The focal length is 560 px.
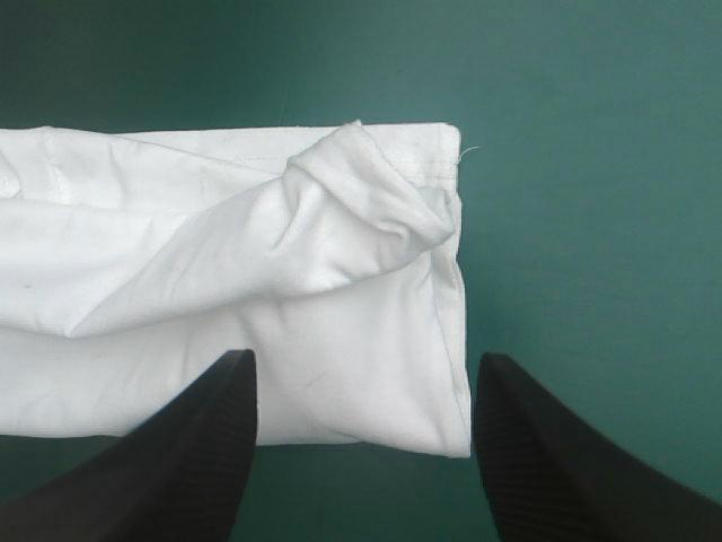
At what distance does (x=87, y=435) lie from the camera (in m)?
0.263

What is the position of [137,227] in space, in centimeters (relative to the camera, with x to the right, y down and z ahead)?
(-10.4, -0.8, 26.3)

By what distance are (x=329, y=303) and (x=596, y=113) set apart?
0.460ft

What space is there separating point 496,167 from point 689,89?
0.084 meters

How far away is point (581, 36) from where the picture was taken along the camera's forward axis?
0.794 feet

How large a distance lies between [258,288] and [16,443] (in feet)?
0.533

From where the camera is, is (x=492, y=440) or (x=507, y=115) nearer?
(x=492, y=440)

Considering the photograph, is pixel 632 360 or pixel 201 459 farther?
pixel 632 360

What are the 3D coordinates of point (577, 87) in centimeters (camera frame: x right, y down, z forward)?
(9.4, -6.8, 24.2)

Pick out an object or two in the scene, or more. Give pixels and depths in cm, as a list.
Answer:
- hem (456, 281): 22.4 cm

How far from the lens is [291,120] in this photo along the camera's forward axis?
25.8 cm

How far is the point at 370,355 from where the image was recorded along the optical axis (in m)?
0.214

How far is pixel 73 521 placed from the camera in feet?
0.201

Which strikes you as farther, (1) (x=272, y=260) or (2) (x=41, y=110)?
(2) (x=41, y=110)

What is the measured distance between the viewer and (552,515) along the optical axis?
3.12 inches

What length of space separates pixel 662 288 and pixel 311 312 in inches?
5.79

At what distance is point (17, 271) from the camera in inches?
10.60

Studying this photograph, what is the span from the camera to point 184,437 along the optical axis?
0.083 meters
